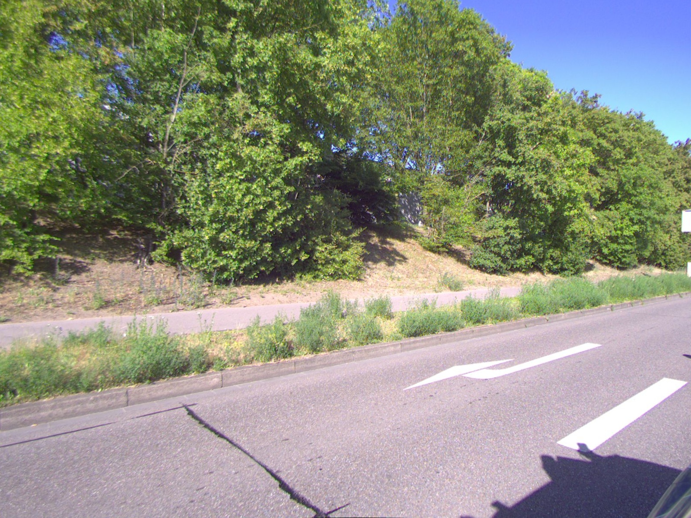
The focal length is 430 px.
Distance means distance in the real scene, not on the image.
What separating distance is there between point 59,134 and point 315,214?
6.74 m

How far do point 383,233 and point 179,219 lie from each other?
9500 mm

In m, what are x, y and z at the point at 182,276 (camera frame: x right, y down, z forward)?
(-3.93, 0.40, 10.46)

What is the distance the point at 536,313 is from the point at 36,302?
10316mm

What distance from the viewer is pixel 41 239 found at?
9174 millimetres

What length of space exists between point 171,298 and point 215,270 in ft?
3.50

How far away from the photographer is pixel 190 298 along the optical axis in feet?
29.7

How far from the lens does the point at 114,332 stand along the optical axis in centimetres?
649

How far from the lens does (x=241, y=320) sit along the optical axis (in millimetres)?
8040

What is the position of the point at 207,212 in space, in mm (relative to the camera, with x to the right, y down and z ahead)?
(-3131, -1018, 9788)

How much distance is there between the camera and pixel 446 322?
25.6ft

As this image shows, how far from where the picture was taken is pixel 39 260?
9402 mm

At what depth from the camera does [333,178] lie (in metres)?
17.7

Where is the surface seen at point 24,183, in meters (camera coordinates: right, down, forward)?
(-6.59, -1.50, 8.99)

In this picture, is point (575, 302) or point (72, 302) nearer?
point (72, 302)

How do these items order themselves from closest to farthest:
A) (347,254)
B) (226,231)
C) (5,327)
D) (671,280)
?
(5,327) → (226,231) → (347,254) → (671,280)

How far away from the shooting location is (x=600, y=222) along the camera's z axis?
71.8ft

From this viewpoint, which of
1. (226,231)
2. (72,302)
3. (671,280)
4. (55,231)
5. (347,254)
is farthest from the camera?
(671,280)

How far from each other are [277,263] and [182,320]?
13.5 ft

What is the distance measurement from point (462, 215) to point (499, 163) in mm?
4083

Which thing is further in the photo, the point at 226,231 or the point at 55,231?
the point at 55,231

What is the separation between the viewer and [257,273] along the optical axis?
11719 millimetres
